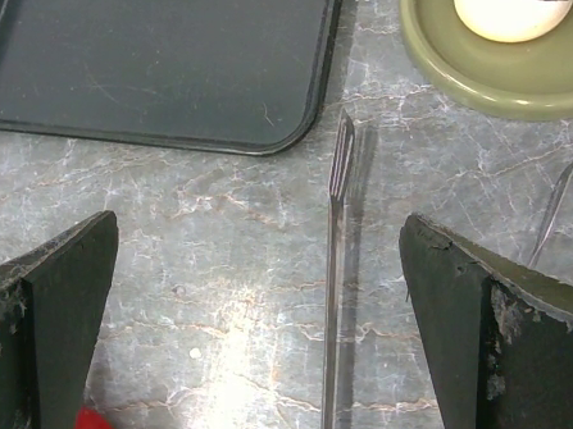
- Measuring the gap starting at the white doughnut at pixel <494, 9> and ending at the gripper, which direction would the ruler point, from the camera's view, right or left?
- left
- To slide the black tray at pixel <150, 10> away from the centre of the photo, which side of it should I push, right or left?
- right
